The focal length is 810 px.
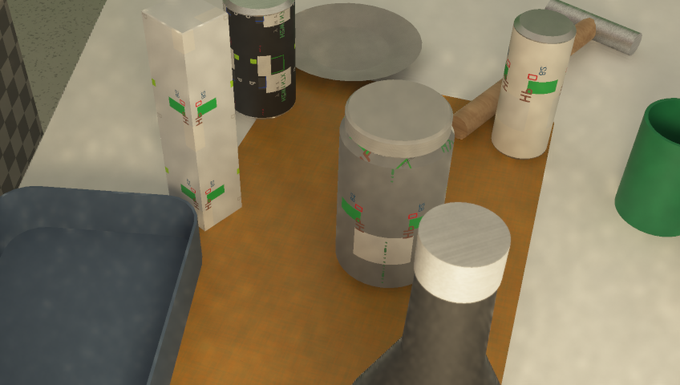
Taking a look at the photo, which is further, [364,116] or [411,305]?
[364,116]

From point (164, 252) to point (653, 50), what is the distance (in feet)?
1.96

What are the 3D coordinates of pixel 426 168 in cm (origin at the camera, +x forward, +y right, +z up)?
(55.9, 5.9, 1.6)

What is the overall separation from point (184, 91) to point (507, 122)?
30.6 centimetres

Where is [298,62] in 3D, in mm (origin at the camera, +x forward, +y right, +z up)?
(854, -43, 137)

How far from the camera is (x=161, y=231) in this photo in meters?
0.67

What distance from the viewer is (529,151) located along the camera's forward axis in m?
0.76

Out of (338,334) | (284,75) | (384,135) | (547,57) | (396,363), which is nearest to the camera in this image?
(396,363)

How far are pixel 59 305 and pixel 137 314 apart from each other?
60mm

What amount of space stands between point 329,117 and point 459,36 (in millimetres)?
218

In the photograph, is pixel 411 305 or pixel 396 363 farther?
pixel 396 363

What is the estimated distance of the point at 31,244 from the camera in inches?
26.11

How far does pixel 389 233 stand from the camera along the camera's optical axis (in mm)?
595

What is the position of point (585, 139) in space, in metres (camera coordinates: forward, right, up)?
(0.794, 0.240, 0.051)

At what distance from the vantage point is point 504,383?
1.908ft

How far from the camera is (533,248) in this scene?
683mm

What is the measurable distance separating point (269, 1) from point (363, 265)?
0.26 m

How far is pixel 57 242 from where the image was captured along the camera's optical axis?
66.5 cm

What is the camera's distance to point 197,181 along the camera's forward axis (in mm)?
647

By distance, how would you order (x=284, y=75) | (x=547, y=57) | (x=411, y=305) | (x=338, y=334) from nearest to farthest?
(x=411, y=305)
(x=338, y=334)
(x=547, y=57)
(x=284, y=75)

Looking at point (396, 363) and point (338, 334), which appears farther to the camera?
point (338, 334)

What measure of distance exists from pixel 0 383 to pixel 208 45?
277mm

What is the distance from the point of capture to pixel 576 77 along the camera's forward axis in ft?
2.87
